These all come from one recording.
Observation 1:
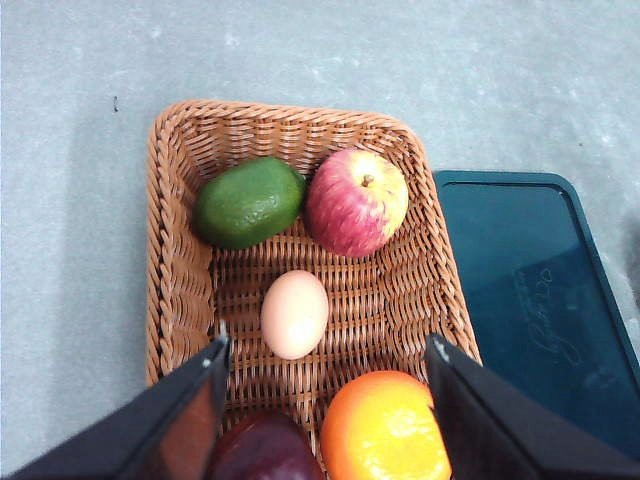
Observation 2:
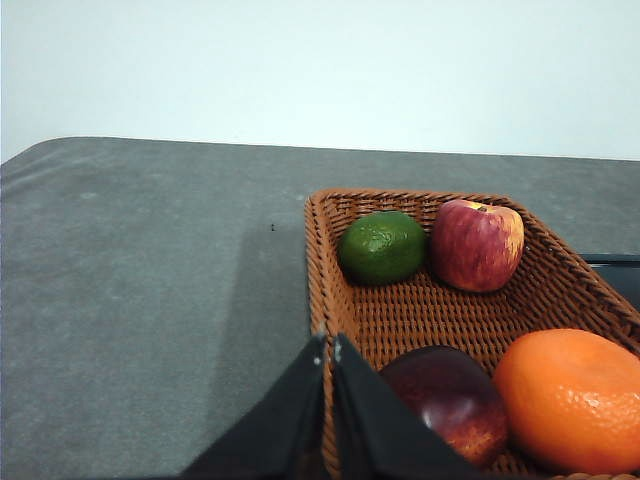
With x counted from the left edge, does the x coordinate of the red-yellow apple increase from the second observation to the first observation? No
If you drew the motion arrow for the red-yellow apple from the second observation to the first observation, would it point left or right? Left
